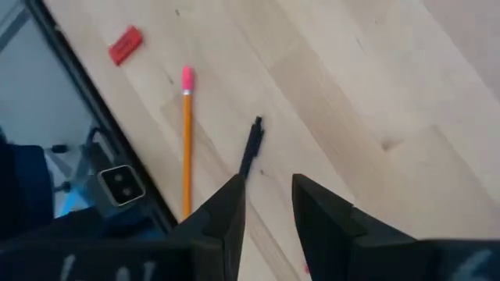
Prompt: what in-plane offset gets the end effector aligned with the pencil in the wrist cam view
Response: left 3.1 inches, up 0.8 inches

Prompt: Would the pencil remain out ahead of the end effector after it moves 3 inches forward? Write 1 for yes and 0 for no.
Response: 1

